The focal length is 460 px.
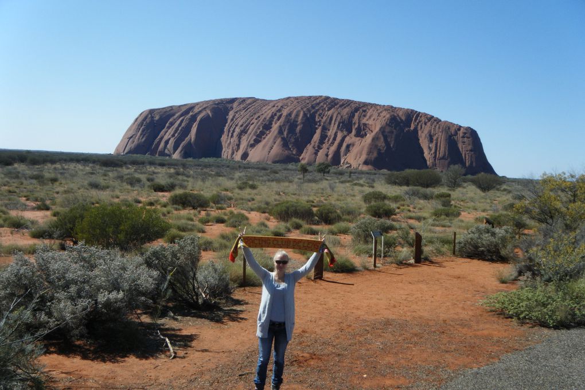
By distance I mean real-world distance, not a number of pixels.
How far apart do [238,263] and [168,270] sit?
299 centimetres

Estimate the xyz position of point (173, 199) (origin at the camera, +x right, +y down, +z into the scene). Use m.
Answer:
(-6.40, 0.23, 24.72)

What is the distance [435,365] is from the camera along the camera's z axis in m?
5.68

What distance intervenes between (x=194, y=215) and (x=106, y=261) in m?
14.5

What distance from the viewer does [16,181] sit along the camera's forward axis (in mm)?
30938

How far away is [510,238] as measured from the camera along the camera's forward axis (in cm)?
1409

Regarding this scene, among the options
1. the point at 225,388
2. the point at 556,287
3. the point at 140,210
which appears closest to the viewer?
the point at 225,388

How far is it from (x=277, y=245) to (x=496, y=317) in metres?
5.09

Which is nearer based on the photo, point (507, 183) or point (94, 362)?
point (94, 362)

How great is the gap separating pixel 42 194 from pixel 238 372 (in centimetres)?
2354

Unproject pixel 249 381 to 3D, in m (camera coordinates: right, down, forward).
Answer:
(-0.48, 2.08, 5.13)

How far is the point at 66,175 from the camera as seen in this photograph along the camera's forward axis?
36875 millimetres

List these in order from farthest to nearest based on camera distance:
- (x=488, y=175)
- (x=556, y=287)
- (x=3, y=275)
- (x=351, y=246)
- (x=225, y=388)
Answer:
(x=488, y=175), (x=351, y=246), (x=556, y=287), (x=3, y=275), (x=225, y=388)

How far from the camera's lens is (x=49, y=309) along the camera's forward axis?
5980mm

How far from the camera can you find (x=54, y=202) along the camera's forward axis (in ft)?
70.9

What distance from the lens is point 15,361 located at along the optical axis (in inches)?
165

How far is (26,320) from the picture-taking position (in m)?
5.17

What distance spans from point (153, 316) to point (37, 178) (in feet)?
100

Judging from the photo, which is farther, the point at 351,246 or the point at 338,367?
the point at 351,246

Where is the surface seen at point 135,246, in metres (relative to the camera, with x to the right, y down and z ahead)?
(-3.85, 1.25, 11.23)

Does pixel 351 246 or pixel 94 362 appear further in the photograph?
pixel 351 246

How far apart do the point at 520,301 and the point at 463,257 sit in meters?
7.14

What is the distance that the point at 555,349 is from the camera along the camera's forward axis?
6156 mm
